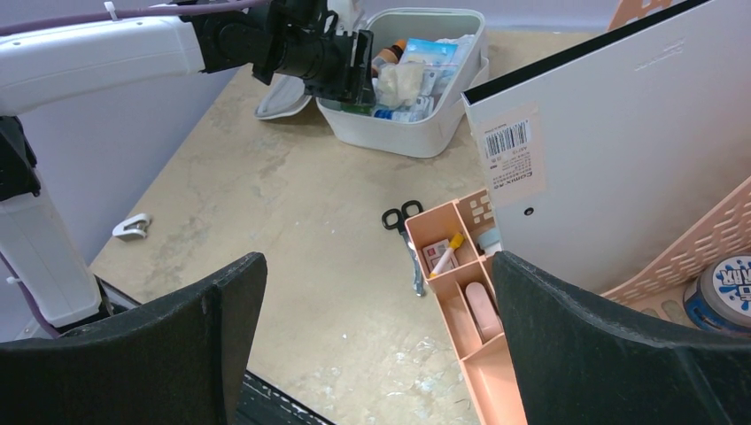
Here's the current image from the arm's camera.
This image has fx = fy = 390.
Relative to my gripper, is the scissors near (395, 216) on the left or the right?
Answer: I'm going with right.
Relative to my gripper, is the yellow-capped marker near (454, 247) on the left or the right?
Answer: I'm going with right.
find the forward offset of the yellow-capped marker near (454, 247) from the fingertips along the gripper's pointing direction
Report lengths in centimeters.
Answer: 19.9 cm in the pointing direction.
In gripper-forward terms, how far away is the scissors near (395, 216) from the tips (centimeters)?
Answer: About 28.3 cm, forward only.
